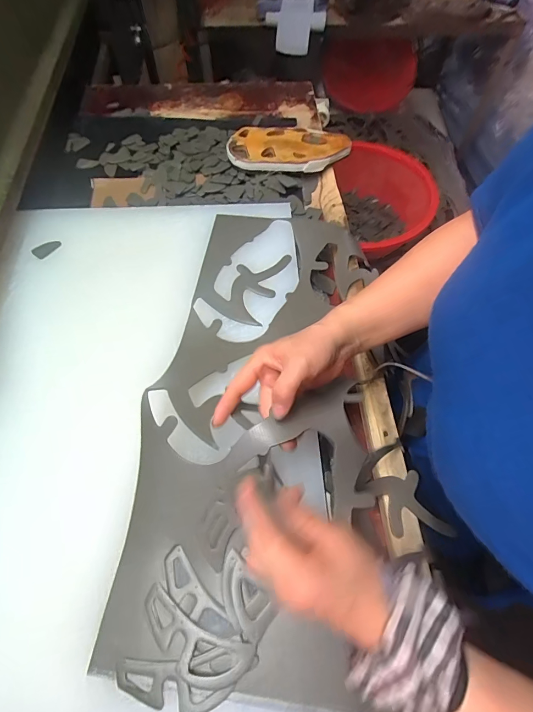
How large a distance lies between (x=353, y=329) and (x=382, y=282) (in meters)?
0.066

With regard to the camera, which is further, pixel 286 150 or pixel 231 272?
pixel 286 150

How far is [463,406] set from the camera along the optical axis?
231mm

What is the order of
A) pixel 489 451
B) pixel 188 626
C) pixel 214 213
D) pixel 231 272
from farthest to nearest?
pixel 214 213 → pixel 231 272 → pixel 188 626 → pixel 489 451

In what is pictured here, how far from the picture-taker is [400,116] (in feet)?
4.533

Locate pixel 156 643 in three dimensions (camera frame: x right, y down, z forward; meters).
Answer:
(-0.091, 0.237, 0.300)

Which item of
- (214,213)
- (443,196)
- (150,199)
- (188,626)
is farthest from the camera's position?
(443,196)

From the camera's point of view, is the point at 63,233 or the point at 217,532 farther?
the point at 63,233

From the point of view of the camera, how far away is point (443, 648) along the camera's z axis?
9.02 inches

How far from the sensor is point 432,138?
138.0 cm

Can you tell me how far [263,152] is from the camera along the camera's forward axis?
61.7 centimetres

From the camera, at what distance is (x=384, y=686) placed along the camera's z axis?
22.6cm

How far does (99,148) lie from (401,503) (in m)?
0.737

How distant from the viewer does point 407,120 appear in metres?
1.369

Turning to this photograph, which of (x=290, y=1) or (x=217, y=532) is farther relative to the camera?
(x=290, y=1)

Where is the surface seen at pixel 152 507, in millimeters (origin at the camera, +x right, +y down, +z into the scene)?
(-109, 144, 347)

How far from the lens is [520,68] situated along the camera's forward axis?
1511 mm

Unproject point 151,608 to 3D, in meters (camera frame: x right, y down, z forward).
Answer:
(-0.098, 0.216, 0.312)

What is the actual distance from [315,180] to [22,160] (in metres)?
0.444

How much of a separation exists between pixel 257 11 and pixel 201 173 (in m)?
1.086

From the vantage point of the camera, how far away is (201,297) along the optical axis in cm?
46.7

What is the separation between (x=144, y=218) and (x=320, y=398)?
1.223 ft

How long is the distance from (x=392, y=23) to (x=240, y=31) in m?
0.558
